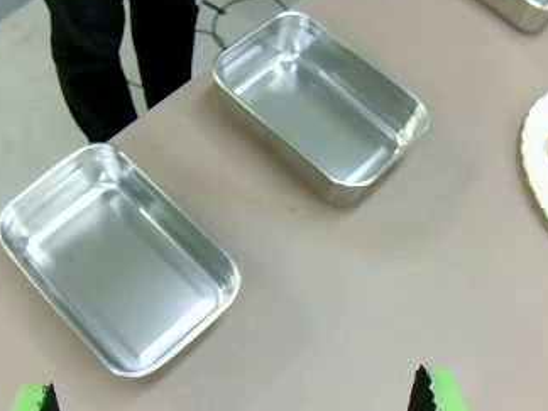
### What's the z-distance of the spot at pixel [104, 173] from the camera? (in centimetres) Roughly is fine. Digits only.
53

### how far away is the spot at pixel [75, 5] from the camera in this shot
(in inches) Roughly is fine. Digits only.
38

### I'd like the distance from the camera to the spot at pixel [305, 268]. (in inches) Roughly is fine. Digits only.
21

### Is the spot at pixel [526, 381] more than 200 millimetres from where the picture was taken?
yes

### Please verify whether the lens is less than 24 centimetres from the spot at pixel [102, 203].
no

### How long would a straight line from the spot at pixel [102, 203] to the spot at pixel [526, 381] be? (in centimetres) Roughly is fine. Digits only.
42

